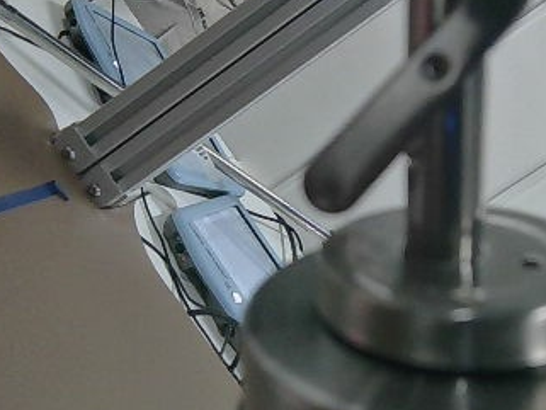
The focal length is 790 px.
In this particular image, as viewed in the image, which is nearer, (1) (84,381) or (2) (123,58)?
(1) (84,381)

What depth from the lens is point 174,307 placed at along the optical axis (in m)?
0.617

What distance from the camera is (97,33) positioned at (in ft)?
3.412

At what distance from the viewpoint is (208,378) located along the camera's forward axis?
59.8 cm

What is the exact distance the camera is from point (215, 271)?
2.995 feet

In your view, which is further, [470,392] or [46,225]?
[46,225]

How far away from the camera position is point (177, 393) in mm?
553

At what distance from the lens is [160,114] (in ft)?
1.892

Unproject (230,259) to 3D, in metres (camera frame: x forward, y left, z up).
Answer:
(0.983, 0.051, -0.067)

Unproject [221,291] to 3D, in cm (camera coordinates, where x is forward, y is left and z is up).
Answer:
(89.3, 5.6, -9.6)

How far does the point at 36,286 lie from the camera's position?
1.619 feet

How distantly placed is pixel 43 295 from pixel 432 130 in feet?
1.242

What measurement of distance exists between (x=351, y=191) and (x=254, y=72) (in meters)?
0.397

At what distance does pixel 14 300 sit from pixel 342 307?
34.2cm

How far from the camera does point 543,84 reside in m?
2.370

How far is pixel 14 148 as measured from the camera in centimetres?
55.8

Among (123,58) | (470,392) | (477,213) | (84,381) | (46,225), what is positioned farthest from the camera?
(123,58)

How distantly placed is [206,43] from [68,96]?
0.420m

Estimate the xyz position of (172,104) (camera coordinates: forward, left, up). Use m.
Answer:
(0.573, 0.071, 0.072)

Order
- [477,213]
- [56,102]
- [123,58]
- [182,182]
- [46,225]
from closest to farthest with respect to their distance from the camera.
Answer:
1. [477,213]
2. [46,225]
3. [56,102]
4. [182,182]
5. [123,58]

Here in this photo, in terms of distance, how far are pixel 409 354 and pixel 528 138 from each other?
239.7cm

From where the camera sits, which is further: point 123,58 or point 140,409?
point 123,58

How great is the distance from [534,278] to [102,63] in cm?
88.9
